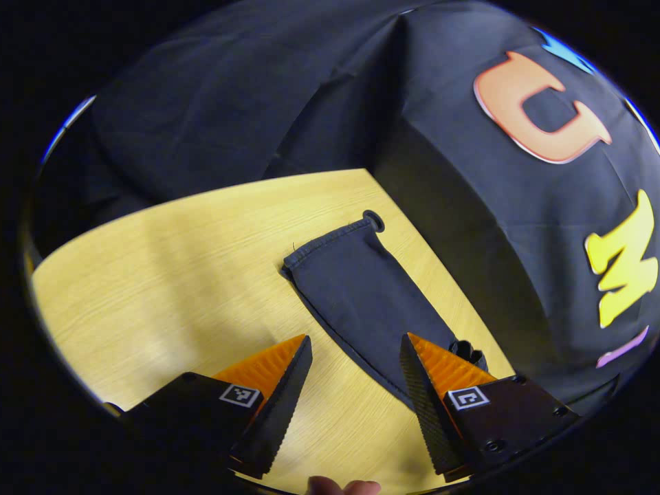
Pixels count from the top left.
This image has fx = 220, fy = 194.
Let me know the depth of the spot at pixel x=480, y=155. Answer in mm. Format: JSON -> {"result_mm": 318}
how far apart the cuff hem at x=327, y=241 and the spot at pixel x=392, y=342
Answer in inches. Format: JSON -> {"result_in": 6.9}
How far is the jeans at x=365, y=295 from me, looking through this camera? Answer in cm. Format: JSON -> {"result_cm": 28.0}
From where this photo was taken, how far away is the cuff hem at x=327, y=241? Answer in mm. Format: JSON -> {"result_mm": 291}
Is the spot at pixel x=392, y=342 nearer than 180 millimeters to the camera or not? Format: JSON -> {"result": false}
